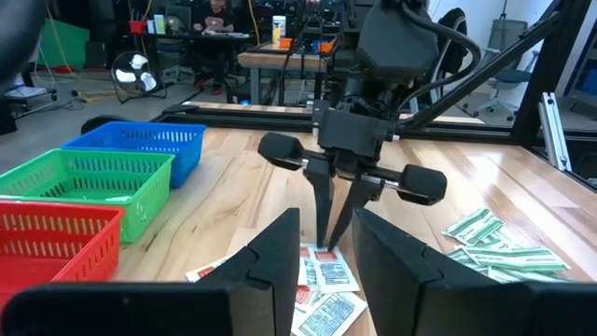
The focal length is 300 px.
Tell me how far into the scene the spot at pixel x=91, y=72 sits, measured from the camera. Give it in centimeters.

About 444.1 centimeters.

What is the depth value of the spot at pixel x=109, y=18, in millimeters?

4186 millimeters, roughly.

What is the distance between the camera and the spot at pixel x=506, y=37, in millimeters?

I'd say 3119 millimeters.

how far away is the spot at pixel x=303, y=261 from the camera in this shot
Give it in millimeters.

288 millimeters or so.

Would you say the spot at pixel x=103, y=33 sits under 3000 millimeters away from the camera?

nope

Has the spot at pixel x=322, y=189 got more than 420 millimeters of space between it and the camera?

nope

